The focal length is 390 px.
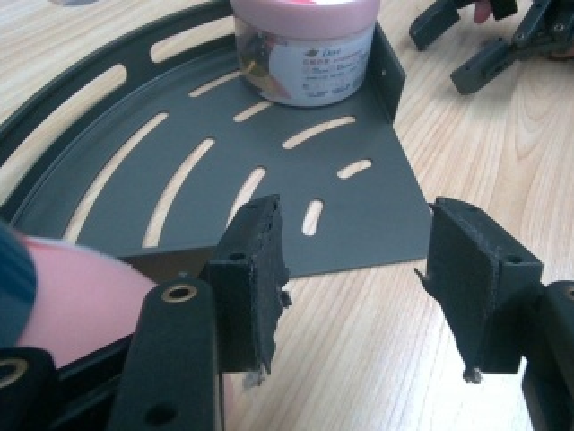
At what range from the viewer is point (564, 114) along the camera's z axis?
0.272m

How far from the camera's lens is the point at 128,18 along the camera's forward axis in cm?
33.3

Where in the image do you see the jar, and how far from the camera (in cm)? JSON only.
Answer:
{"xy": [304, 54], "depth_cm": 23.1}

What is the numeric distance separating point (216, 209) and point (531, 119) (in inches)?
9.11

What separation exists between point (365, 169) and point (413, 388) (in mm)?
125

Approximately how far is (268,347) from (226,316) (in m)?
0.014

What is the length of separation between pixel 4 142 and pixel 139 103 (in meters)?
0.087

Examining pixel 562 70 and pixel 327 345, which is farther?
pixel 562 70

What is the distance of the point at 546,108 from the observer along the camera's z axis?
0.901 ft

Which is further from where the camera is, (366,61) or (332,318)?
(366,61)

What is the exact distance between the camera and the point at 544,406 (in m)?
0.061

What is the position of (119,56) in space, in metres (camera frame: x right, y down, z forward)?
(-0.102, -0.097, 0.247)

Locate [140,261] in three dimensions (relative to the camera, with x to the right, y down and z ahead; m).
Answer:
(-0.059, 0.019, 0.165)

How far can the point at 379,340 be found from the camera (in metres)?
0.175

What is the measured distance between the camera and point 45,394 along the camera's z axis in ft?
0.187

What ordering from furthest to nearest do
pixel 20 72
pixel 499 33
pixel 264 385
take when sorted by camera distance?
1. pixel 499 33
2. pixel 20 72
3. pixel 264 385

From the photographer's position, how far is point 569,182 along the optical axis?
0.232 m

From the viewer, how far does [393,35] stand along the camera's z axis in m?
0.329
